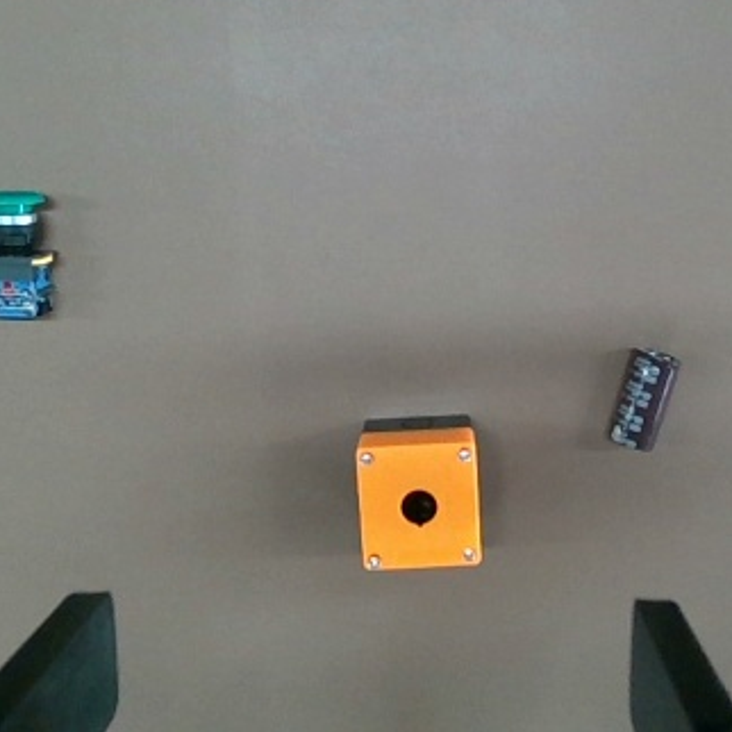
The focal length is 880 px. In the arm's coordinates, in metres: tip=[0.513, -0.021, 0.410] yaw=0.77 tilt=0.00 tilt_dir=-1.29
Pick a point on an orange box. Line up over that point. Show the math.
Orange box: pixel (417, 462)
Where the gripper would land: (418, 317)
Error right in the picture ≈ -0.001 m
Error up in the picture ≈ -0.080 m
Picture right, in the arm's axes = (cos(yaw), sin(yaw)) = (cos(0.77), sin(0.77)) = (0.718, 0.696)
Picture up, in the arm's axes = (-sin(yaw), cos(yaw)) = (-0.696, 0.718)
Move = error right × picture right + error up × picture up = -0.001 × (0.718, 0.696) + (-0.080) × (-0.696, 0.718) = (0.055, -0.058) m
Target = tip + move = (0.513, -0.021) + (0.055, -0.058) = (0.568, -0.079) m
Distance to move = √(0.055² + (-0.058)²) = 0.080 m
Already lined up (within 0.02 m)? 0.080 ≥ 0.02, so no
